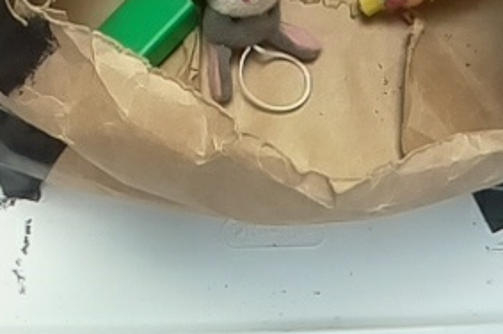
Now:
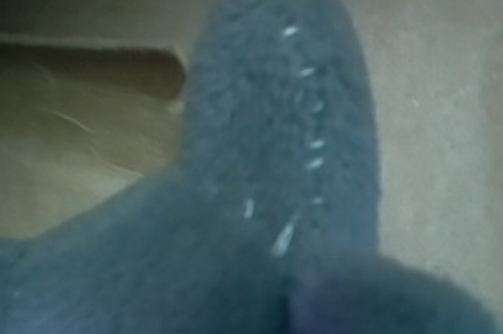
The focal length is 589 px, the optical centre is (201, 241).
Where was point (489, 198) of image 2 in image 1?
out of view
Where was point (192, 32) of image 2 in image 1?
out of view
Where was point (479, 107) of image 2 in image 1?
out of view
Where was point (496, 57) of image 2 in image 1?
out of view
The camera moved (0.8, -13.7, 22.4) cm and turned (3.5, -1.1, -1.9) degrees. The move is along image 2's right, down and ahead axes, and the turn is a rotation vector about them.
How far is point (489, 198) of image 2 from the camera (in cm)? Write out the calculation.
Same point in image 1: out of view, so can't triangulate
Depth: about 7.7 cm
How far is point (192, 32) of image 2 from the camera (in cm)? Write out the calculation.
Same point in image 1: out of view, so can't triangulate
Depth: about 7.9 cm
